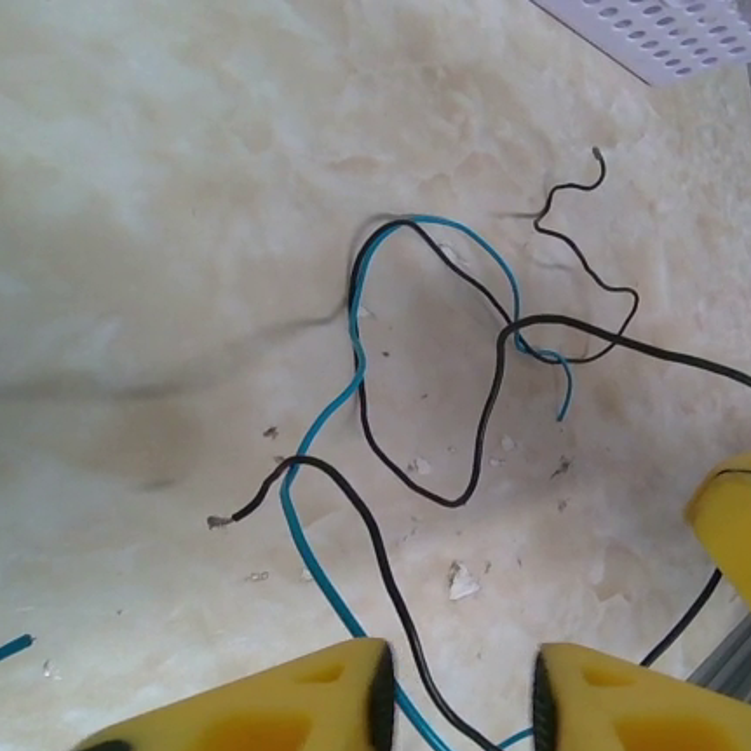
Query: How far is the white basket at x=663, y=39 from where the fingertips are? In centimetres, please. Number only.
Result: 35.7
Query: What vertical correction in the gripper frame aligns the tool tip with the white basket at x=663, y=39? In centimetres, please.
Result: up: 9.6
